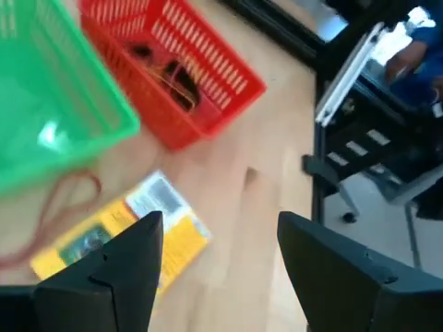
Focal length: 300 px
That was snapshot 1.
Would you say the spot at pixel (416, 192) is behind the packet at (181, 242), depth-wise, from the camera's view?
yes

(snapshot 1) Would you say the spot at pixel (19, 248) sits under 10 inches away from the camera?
yes

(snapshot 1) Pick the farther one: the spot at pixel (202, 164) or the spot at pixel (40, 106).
spot at pixel (202, 164)

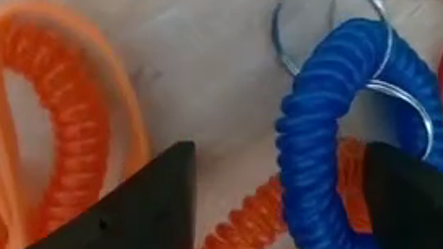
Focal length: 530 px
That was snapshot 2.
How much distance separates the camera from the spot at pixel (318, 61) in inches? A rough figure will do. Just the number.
4

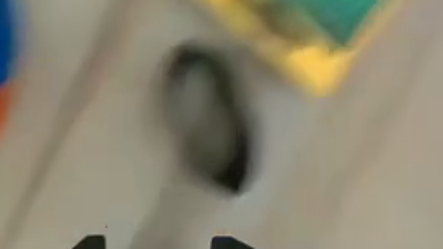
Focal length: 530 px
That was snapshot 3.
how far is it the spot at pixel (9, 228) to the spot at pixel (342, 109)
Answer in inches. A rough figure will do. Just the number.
5

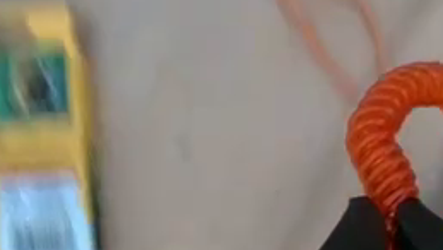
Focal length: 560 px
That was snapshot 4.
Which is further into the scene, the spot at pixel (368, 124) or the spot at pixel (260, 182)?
spot at pixel (260, 182)

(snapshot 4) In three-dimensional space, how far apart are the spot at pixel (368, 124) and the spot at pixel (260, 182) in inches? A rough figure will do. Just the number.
6

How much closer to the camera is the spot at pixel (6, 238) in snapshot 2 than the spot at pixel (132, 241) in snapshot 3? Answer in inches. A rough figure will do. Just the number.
4

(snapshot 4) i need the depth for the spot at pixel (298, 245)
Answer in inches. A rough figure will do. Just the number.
10

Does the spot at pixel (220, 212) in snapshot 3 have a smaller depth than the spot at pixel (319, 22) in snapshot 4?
yes

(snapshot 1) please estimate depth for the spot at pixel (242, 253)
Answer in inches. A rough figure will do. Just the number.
10

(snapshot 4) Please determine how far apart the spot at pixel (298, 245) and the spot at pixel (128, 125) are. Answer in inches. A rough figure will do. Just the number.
4

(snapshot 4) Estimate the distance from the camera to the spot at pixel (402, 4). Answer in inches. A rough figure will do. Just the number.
9

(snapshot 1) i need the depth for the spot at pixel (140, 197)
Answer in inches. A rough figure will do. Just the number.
9

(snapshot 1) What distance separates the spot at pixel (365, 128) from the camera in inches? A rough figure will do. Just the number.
22

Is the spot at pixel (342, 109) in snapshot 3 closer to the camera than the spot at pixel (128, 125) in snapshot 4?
yes

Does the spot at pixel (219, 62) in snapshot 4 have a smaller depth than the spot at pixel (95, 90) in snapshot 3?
no

